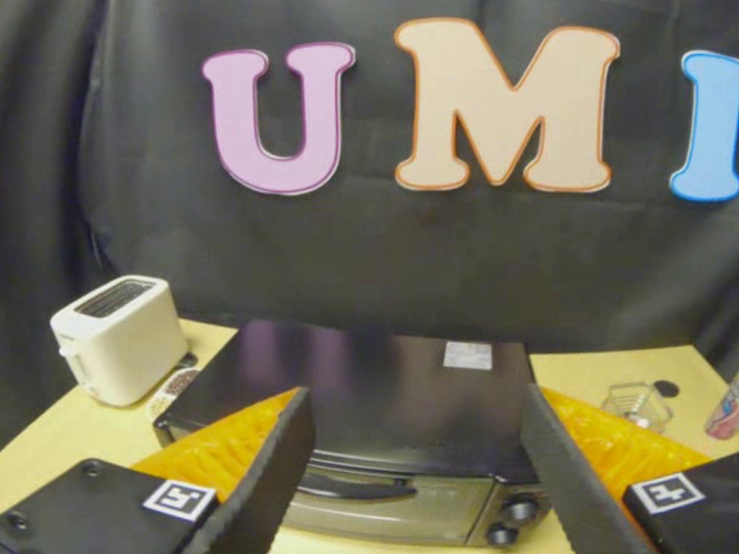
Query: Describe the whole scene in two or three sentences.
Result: A black toaster oven sits on a pale yellow surface, with a white slot toaster to its left and a small wire basket to its right. Behind them hangs a dark cloth with large colorful letters on it, including a purple U and a tan M. The two fingers of a gripper with orange inner parts reach in from the bottom of the view.
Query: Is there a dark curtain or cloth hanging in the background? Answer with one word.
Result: Yes
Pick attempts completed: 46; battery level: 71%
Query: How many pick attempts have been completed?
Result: 46 pick attempts
Query: Could you check if the black toaster oven at (390, 407) is closer to the camera than 200 millimetres?
Result: No
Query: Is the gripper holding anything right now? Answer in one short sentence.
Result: No, the gripper is open with nothing between its fingers.
